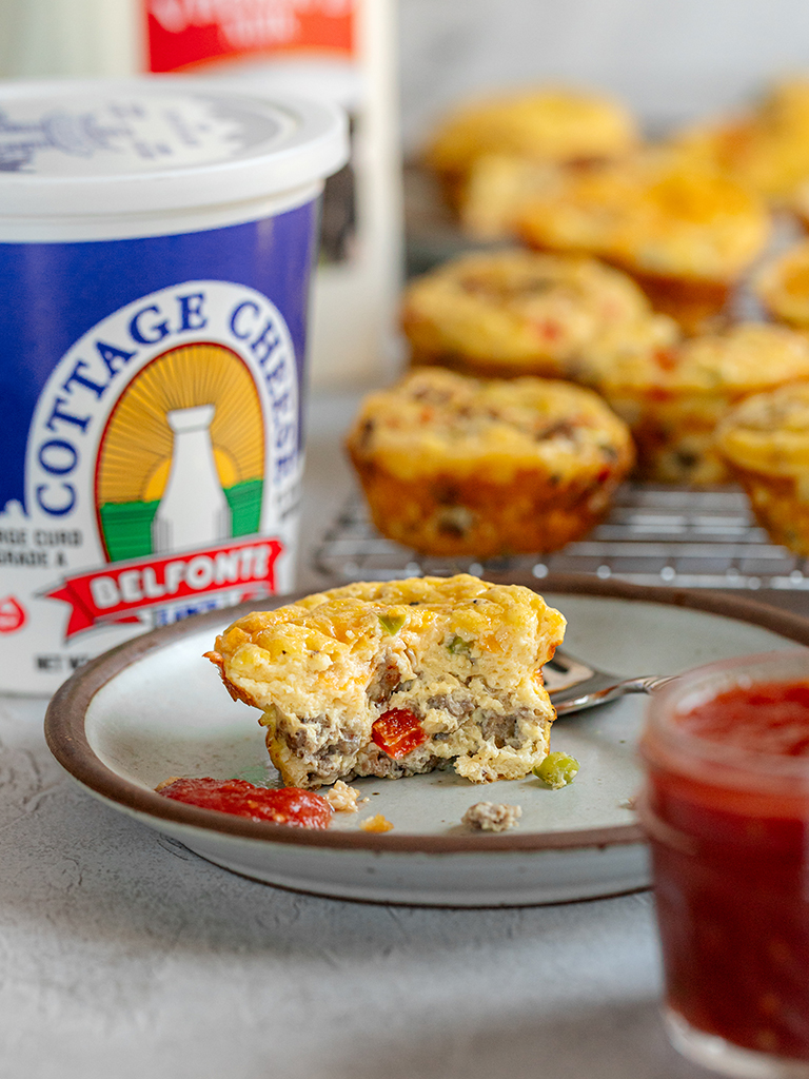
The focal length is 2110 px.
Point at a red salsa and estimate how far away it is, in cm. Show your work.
Location: (254, 800)
Edges: (161, 787), (331, 812)
Size in the image = √((331 − 161)² + (812 − 787)²) = 172 px
Physical size ≈ 3.4 cm
Distance from the camera = focal length × physical size / size in the image = 2110 × 3.4 / 172 = 41.7 cm
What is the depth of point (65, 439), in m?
0.475
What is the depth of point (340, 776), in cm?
43.7
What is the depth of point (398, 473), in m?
0.569
